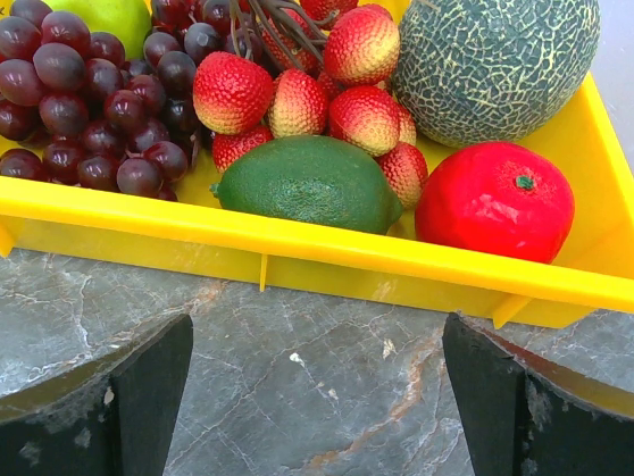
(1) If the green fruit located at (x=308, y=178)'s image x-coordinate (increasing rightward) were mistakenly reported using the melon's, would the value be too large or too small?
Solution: too large
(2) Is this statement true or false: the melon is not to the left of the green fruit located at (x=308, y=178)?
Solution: true
